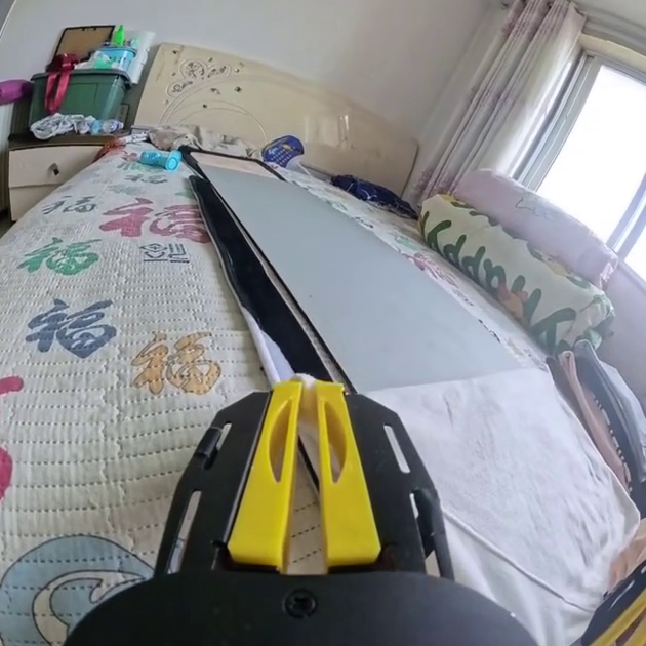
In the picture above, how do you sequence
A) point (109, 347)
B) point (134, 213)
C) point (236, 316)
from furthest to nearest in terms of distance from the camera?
point (134, 213) > point (236, 316) > point (109, 347)

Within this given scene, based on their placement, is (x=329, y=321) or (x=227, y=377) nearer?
(x=227, y=377)

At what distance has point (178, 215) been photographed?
0.592 m

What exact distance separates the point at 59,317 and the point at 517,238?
72.02 inches

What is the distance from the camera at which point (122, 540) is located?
0.128 m

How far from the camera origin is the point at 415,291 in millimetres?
717

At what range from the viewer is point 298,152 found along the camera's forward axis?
221.5cm

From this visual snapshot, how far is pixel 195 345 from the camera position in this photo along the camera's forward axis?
0.293 m

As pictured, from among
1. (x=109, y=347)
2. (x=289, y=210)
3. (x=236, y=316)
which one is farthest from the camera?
(x=289, y=210)

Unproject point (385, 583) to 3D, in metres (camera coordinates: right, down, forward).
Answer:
(0.013, 0.051, 0.041)

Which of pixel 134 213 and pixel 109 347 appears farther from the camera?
pixel 134 213

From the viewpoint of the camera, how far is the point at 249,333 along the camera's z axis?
1.113ft

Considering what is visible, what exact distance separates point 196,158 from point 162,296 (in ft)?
4.399

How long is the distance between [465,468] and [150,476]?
0.309 m

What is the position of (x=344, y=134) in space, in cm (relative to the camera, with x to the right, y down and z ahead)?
(20.4, -172.6, 239.0)

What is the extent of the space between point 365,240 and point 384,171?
2.246 meters

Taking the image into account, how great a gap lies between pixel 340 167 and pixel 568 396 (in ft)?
8.309

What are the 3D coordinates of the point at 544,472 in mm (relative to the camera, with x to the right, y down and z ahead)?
(331, 199, 312)

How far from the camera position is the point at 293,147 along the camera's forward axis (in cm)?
218.7

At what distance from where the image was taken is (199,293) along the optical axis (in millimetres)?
373

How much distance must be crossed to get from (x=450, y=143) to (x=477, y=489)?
2914 millimetres

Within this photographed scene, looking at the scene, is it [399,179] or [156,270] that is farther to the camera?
[399,179]

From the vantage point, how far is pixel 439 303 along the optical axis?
73.4 cm
